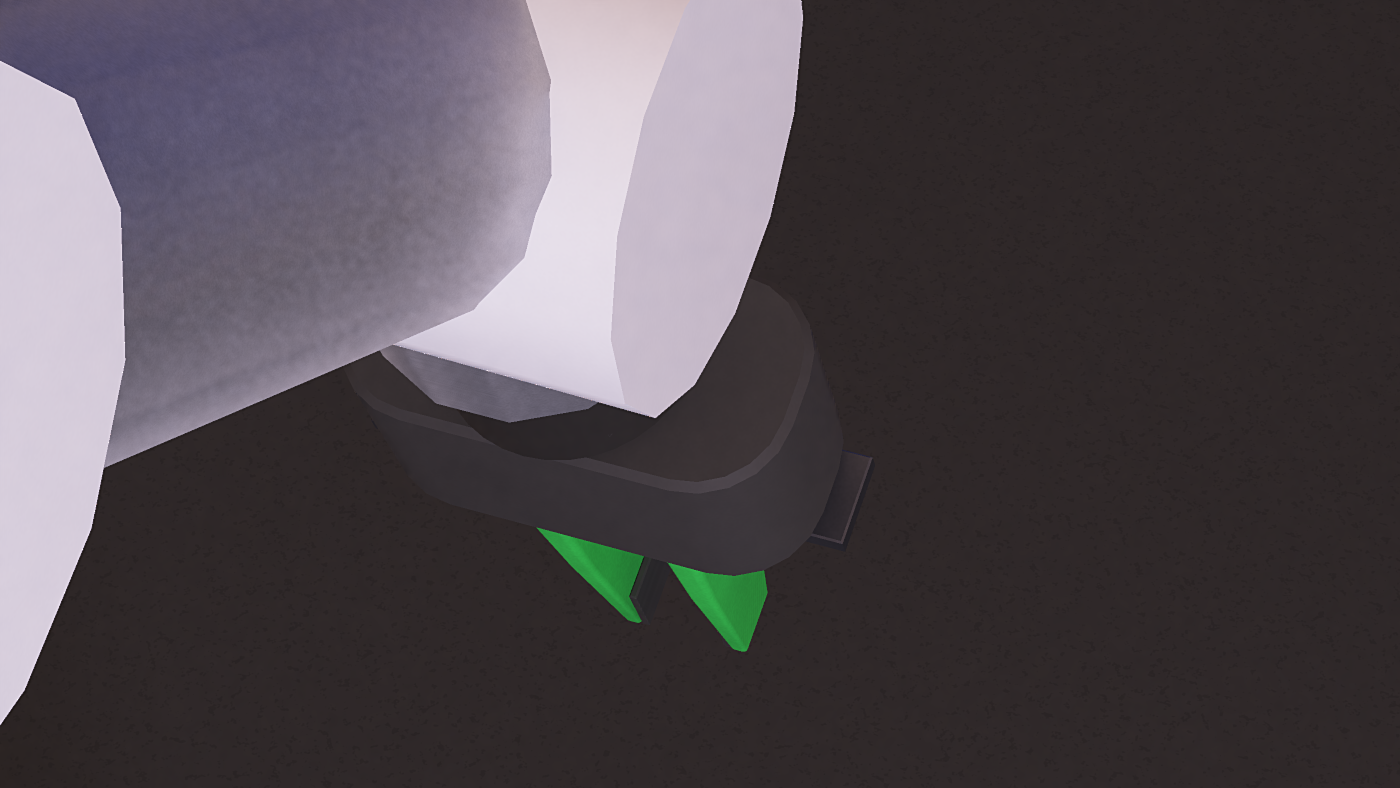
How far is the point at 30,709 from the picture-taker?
3.754 feet

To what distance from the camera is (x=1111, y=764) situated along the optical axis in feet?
3.679

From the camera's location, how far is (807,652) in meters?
1.157

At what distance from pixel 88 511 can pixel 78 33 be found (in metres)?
0.086

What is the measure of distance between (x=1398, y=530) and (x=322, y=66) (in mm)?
716

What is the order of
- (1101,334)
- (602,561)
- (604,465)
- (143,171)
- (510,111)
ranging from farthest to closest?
1. (1101,334)
2. (602,561)
3. (604,465)
4. (510,111)
5. (143,171)

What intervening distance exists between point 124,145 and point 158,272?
19 millimetres

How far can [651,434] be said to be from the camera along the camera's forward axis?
2.563 ft

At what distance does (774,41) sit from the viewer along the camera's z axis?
2.283ft

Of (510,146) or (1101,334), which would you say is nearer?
(510,146)

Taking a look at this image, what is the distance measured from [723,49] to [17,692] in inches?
10.49

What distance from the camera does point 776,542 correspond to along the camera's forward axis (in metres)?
0.811

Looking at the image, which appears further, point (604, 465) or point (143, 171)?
point (604, 465)

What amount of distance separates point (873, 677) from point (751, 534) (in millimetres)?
357

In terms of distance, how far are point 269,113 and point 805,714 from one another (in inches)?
25.05

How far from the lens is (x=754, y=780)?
111.9cm

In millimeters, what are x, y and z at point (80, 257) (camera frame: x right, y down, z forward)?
(-76, -17, 422)

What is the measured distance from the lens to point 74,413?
432 millimetres

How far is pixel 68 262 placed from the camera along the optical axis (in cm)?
42.0

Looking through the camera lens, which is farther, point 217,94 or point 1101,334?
point 1101,334

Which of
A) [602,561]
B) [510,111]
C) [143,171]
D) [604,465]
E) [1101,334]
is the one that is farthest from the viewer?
[1101,334]

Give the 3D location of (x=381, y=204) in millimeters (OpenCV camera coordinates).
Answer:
(-52, -31, 561)

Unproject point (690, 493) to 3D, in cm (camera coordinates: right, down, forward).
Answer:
(-0.2, 2.3, 77.6)
